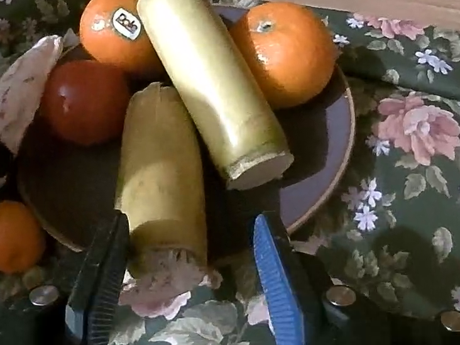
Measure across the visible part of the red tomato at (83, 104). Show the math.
True span ~ 4.6 cm
Edges: (75, 144), (94, 60)
Span in the image = sqrt((94 - 75)**2 + (144 - 60)**2) = 86 px
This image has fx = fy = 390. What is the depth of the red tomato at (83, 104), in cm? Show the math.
Depth = focal length * true span / span in the image = 390 * 4.6 / 86 = 20.9 cm
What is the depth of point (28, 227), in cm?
17.1
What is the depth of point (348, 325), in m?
0.064
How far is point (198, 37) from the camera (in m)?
0.180
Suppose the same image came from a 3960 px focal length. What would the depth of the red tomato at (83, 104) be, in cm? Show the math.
Depth = focal length * true span / span in the image = 3960 * 4.6 / 86 = 211.8 cm
